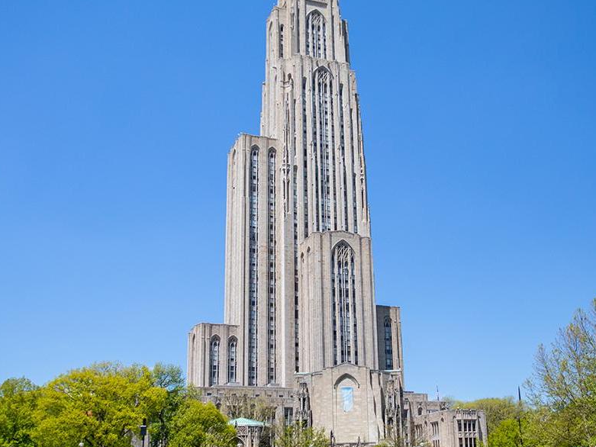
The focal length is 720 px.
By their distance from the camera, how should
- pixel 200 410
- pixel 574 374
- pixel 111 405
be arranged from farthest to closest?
1. pixel 200 410
2. pixel 111 405
3. pixel 574 374

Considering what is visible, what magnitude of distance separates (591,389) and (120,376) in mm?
44409

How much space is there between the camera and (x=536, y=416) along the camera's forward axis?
58.7m

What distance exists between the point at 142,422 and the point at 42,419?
33.0ft

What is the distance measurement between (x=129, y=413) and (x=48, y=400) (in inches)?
320

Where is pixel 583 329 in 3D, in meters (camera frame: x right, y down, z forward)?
(22.42, 8.30, 55.88)

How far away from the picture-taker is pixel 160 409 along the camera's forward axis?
7264cm

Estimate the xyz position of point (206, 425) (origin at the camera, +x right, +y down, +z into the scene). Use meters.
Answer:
(-9.97, 22.01, 78.82)

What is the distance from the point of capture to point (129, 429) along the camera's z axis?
6788 centimetres

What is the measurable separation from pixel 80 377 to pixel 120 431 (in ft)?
21.4

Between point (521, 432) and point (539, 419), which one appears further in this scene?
point (521, 432)

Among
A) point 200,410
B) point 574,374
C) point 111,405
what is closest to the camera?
point 574,374

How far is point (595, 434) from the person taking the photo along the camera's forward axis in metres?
54.3

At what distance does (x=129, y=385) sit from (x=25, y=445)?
15.1 m

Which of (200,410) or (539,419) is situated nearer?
(539,419)

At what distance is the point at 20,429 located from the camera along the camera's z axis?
73.9 m

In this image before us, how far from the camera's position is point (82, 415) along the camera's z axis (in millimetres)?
65001

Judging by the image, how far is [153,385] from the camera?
3104 inches

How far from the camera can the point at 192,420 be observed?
76863 mm

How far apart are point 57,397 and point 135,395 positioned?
7117mm

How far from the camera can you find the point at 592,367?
171 ft

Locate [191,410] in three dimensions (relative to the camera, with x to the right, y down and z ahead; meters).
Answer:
(-11.35, 19.99, 77.50)
